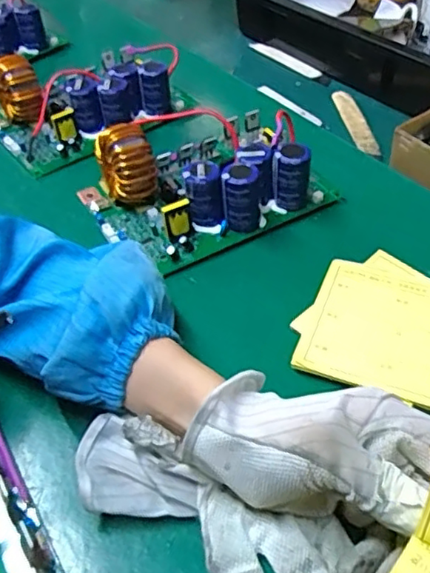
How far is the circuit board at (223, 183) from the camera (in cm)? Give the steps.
Endpoints: (104, 238), (309, 150)
Actual size ≈ 18.9 cm
Apparent size = √((309 − 104)² + (238 − 150)²) = 223 px
Focal length ≈ 590 px
Distance from the camera = focal length × actual size ÷ apparent size = 590 × 18.9 ÷ 223 = 50.0 cm
